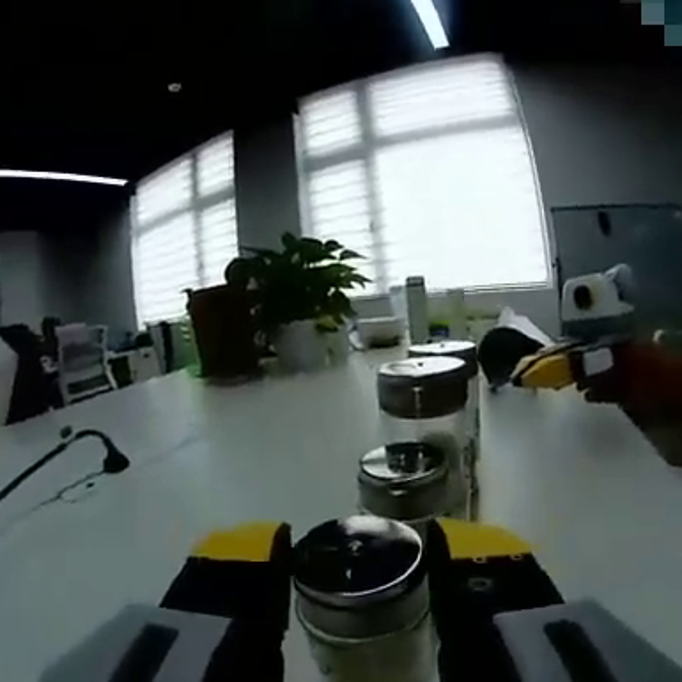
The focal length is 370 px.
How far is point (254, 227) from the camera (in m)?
2.890
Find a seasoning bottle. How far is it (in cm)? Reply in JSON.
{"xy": [424, 390], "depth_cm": 20.7}
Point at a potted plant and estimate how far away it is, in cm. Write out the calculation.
Location: (298, 284)
Edge pixels: (235, 261), (344, 323)
Span in pixels = sqrt((344 - 235)^2 + (323 - 261)^2) = 125 px
Actual span ≈ 35.2 cm
Distance from the camera = focal length * actual span / span in pixels = 370 * 35.2 / 125 = 104.2 cm
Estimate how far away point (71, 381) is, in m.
2.144
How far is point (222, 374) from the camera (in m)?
1.009
